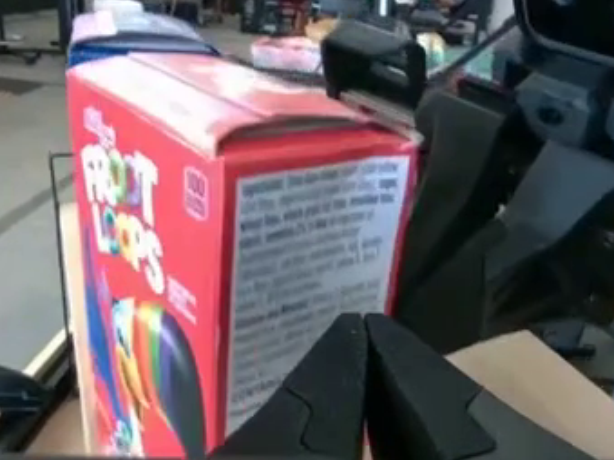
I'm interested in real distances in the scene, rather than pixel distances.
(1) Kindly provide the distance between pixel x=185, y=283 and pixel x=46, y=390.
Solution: 0.322 meters
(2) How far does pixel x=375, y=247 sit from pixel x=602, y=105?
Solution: 0.082 meters
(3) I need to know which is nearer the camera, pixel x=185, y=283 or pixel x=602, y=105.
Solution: Pixel x=185, y=283
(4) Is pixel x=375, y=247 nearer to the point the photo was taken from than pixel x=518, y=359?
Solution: Yes
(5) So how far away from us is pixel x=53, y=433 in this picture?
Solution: 0.380 meters
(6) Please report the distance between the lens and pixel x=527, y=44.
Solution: 0.168 meters
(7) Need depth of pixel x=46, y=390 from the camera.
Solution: 0.382 meters
